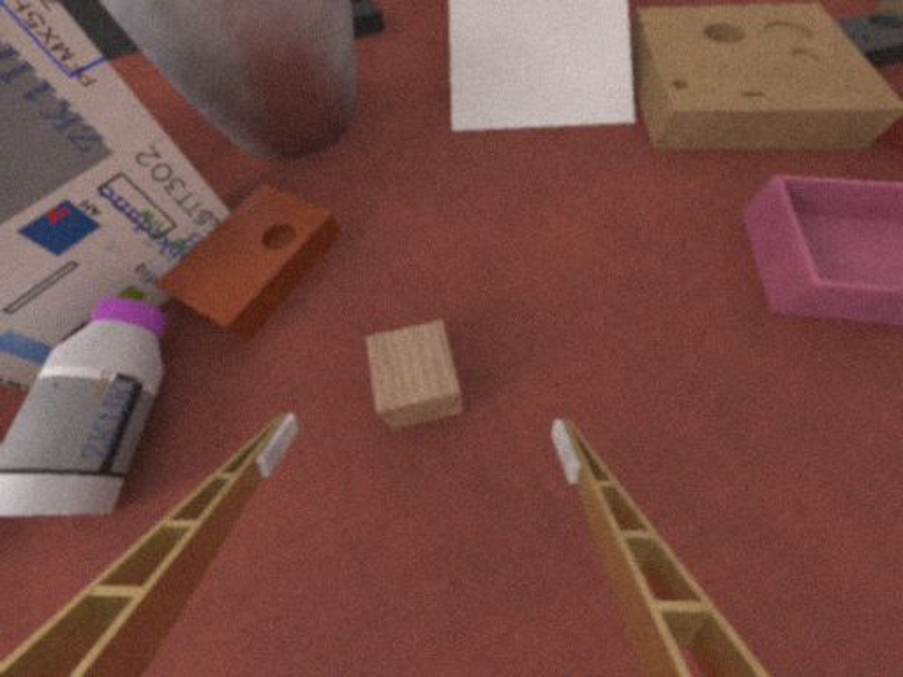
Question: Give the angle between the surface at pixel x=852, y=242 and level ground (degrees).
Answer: 0

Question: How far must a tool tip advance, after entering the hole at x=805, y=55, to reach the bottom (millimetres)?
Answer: 3

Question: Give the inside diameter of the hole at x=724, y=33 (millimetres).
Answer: 32

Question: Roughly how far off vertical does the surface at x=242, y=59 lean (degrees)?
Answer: 7

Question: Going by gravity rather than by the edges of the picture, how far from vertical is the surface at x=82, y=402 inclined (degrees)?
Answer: 51

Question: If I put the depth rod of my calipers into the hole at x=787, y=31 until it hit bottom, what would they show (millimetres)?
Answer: 3

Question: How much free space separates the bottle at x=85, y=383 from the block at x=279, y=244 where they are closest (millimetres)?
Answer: 11

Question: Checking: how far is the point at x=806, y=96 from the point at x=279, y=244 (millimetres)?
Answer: 384

